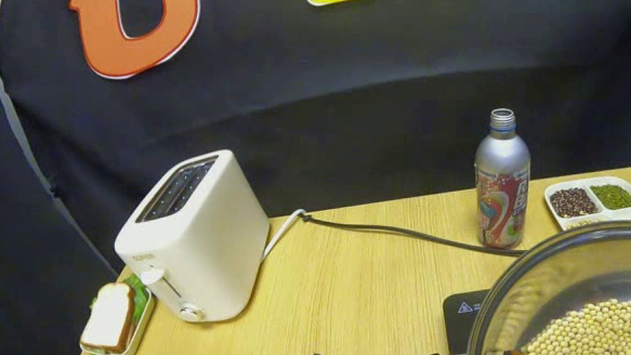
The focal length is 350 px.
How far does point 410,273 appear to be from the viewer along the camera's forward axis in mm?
356

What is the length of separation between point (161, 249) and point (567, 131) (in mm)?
660

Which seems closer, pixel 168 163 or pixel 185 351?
pixel 185 351

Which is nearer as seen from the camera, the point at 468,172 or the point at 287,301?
the point at 287,301

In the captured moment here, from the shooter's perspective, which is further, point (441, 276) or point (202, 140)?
point (202, 140)

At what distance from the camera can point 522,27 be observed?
45.0 centimetres

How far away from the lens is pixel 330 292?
0.37 m

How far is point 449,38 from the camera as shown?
0.49m

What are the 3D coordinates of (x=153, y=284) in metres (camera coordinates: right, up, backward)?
(-0.188, -0.121, -0.339)

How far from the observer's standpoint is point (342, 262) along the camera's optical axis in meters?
0.41

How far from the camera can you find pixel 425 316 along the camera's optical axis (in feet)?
0.97

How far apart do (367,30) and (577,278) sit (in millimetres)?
488

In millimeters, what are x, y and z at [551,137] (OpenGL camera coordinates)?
(417, 95, -518)

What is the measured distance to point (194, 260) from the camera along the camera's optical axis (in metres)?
0.34

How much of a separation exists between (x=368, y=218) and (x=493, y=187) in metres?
0.21

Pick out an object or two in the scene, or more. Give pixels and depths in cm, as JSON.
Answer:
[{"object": "metal bottle", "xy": [502, 180], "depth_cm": 29.2}, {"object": "small plate", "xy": [139, 332], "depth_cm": 38.5}, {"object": "white toaster", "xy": [194, 234], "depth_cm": 33.8}]

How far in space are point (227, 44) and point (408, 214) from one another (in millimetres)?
433

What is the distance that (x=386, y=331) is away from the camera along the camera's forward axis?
0.29 m
